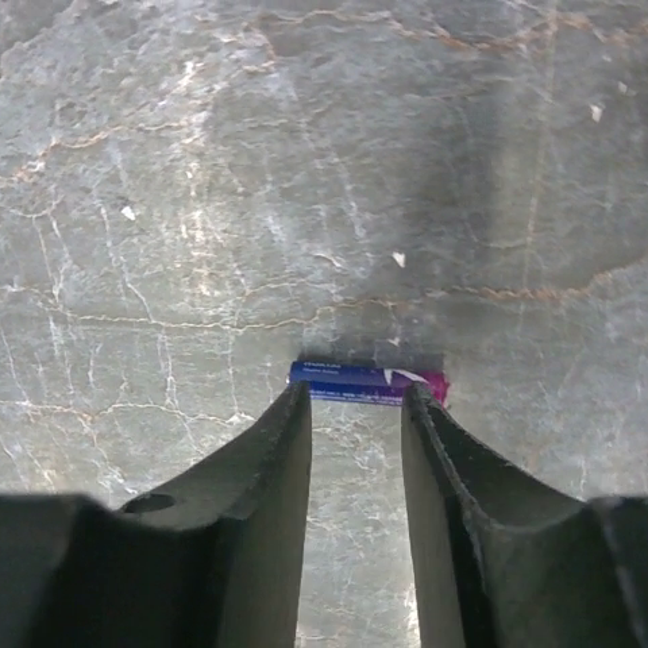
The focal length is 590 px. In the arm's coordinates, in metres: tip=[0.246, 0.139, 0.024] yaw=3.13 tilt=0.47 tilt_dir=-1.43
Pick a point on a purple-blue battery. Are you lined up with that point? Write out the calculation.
Purple-blue battery: pixel (343, 384)
Where the gripper would land: (362, 358)
Error right in the image ≈ -0.005 m
Error up in the image ≈ -0.006 m
Image right, in the arm's axes = (cos(yaw), sin(yaw)) = (cos(3.13), sin(3.13)) = (-1.000, 0.012)
Image up, in the arm's axes = (-sin(yaw), cos(yaw)) = (-0.012, -1.000)
Move = error right × image right + error up × image up = -0.005 × (-1.000, 0.012) + (-0.006) × (-0.012, -1.000) = (0.005, 0.006) m
New position = tip + move = (0.246, 0.139) + (0.005, 0.006) = (0.251, 0.145) m
Distance to move = √(0.005² + 0.006²) = 0.008 m
Lined up (within 0.02 m)? 0.008 < 0.02, so yes
